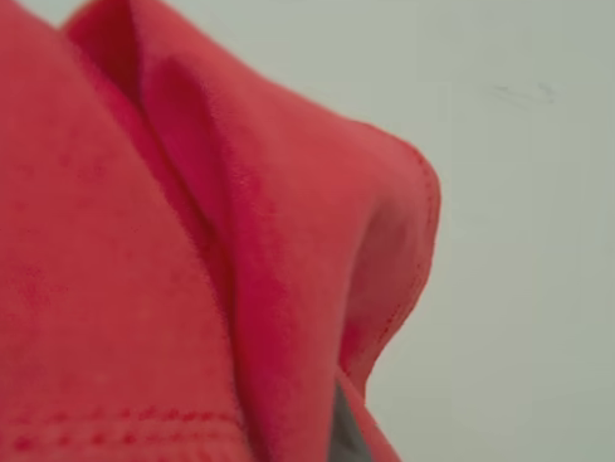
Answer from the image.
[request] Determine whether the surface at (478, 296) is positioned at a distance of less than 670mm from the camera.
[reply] yes
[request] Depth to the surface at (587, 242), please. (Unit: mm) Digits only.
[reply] 484
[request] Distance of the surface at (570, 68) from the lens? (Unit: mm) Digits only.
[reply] 467
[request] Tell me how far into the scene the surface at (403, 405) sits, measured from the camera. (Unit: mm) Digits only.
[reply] 505
